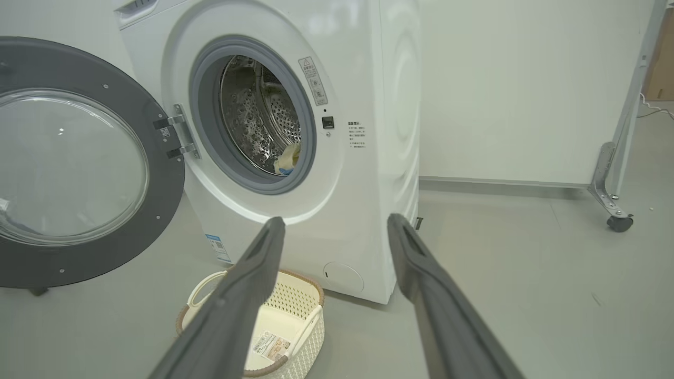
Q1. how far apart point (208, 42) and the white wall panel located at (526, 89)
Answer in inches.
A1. 37.4 in.

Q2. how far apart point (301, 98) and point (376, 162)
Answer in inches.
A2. 7.0 in.

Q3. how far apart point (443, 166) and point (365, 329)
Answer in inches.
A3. 28.5 in.

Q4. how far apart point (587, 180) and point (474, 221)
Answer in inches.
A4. 17.2 in.

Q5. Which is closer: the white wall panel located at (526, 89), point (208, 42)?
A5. Point (208, 42).

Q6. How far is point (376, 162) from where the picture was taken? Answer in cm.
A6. 45.4 cm.

